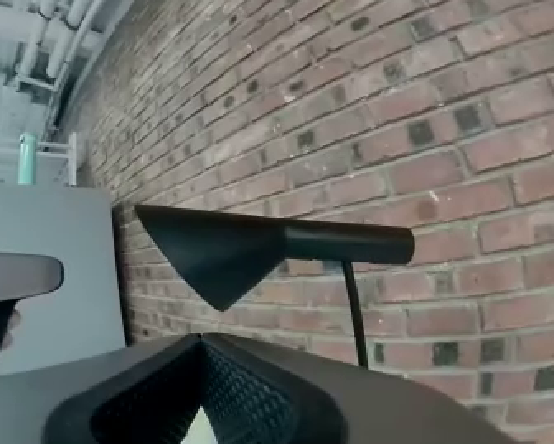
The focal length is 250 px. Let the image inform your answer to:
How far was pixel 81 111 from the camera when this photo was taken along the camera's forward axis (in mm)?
1240

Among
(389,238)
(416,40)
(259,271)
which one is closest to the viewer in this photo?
(259,271)

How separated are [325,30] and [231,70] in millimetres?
253

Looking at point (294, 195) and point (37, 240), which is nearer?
point (294, 195)

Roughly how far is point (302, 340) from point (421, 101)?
482 mm

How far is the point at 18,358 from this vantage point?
1.452ft

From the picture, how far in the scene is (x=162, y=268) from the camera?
0.74 meters

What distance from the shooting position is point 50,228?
1.973ft

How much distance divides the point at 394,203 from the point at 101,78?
155.2 centimetres

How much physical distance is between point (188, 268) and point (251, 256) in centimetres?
6.0

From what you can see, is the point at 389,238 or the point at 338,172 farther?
the point at 338,172

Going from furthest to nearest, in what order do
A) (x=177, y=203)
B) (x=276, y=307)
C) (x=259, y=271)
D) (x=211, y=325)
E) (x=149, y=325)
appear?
1. (x=149, y=325)
2. (x=177, y=203)
3. (x=211, y=325)
4. (x=276, y=307)
5. (x=259, y=271)

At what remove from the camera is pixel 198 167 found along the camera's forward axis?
0.64 meters

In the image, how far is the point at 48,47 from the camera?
2.931 feet

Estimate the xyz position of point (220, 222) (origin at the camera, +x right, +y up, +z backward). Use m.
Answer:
(-0.052, 0.000, -0.226)

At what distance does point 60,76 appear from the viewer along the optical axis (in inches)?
42.11

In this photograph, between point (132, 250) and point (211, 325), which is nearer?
point (211, 325)

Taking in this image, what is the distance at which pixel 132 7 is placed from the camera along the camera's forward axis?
0.89 meters

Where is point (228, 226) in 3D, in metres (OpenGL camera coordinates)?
(-0.044, -0.005, -0.226)

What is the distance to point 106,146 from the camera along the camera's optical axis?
3.241ft

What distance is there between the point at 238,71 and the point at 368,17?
0.32 m

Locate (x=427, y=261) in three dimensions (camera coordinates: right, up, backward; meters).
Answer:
(0.240, -0.062, -0.389)

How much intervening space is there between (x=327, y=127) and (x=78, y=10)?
1.39m
